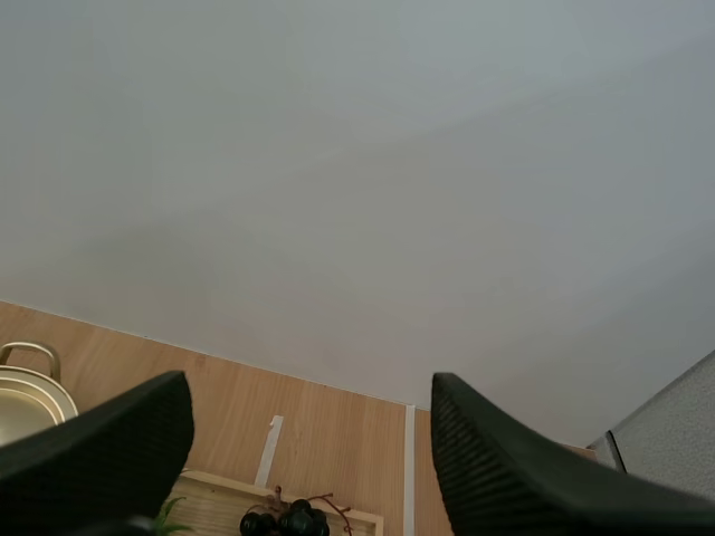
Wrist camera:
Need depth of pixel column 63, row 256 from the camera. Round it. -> 0.46 metres
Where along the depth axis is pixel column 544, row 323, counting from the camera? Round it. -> 0.45 metres
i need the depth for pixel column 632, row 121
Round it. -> 0.31 metres
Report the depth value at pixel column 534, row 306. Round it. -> 0.44 metres
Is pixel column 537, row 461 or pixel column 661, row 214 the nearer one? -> Pixel column 537, row 461
